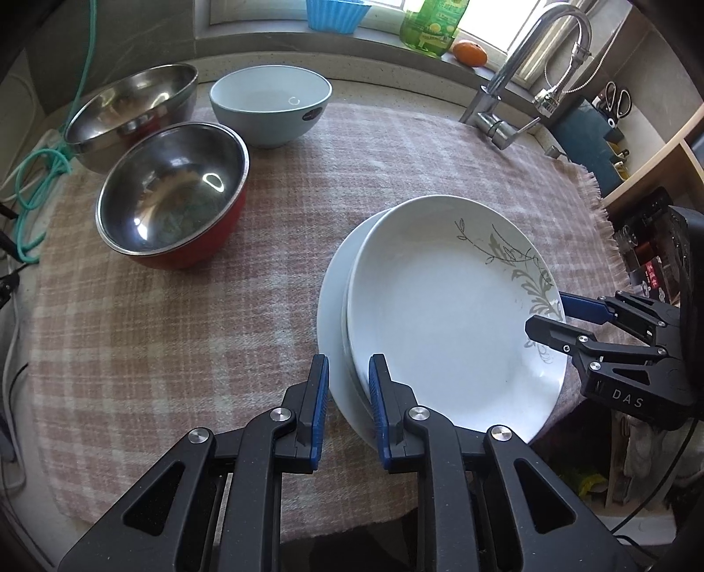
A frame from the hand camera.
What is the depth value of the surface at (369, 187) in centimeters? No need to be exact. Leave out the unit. 23
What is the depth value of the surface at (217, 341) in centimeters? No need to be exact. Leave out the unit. 16
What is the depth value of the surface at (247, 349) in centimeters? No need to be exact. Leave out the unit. 17
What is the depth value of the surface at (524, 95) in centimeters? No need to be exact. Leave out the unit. 42
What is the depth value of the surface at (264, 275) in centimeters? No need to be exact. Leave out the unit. 18
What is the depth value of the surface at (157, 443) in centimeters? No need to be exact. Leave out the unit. 13
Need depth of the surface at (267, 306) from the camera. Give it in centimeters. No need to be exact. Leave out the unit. 18
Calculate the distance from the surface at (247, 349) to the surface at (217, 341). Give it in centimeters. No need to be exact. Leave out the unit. 2
